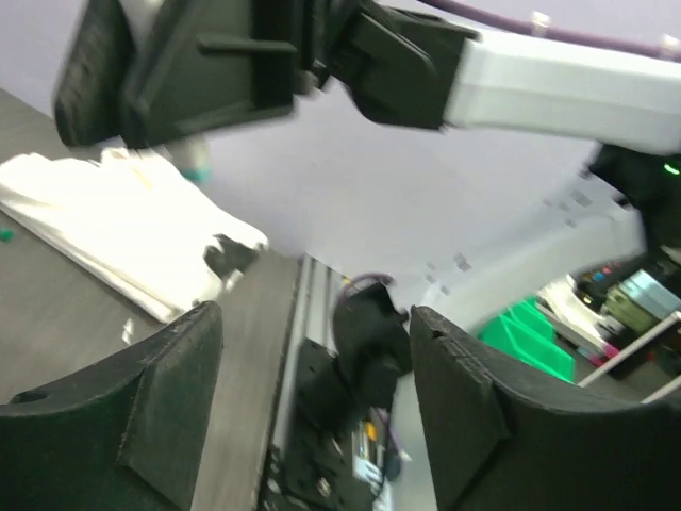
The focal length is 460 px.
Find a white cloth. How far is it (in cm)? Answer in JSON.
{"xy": [120, 213], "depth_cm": 48.6}
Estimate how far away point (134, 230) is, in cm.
47.9
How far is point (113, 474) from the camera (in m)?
0.07
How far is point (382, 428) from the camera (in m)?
0.51
